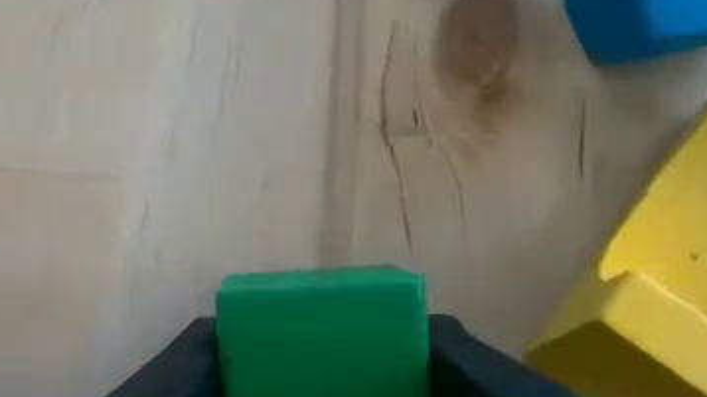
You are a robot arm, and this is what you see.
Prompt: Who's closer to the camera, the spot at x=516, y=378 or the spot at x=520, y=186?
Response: spot at x=516, y=378

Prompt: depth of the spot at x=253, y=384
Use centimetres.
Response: 8.8

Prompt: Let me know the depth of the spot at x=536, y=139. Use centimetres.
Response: 12.9

